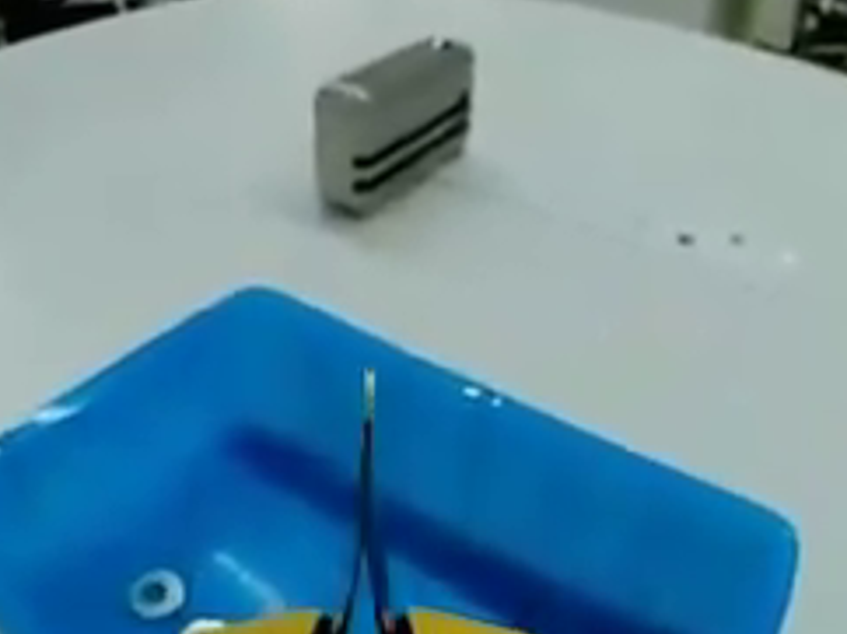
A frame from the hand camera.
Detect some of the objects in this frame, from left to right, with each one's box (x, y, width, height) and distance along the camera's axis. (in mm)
- metal ring: [130, 567, 56, 53], 179 mm
- silver metal box: [315, 39, 157, 178], 360 mm

